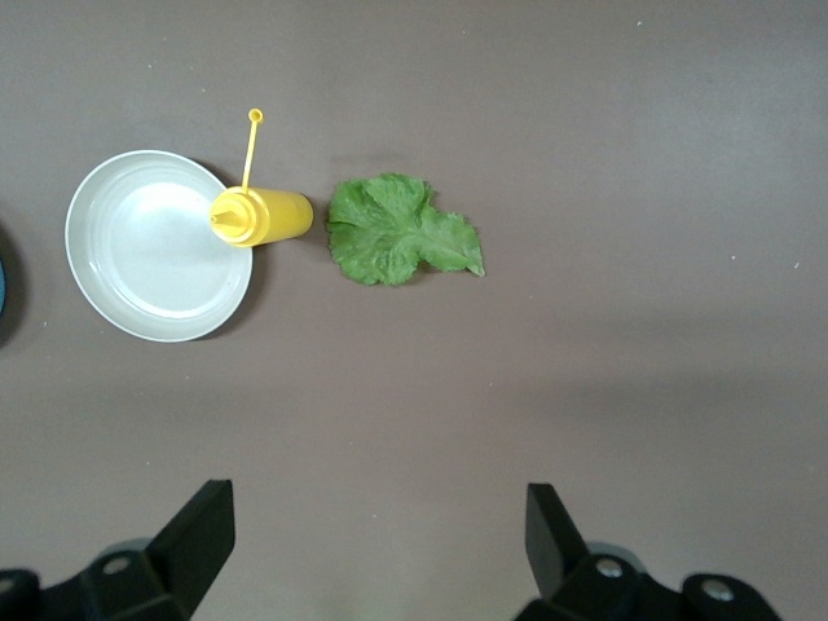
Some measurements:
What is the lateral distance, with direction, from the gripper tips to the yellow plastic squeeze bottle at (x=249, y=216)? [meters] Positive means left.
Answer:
0.113
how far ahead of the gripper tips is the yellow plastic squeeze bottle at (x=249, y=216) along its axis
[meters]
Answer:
0.225
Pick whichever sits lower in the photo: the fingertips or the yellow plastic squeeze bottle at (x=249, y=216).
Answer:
the fingertips
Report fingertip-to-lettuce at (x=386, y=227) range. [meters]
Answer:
0.375
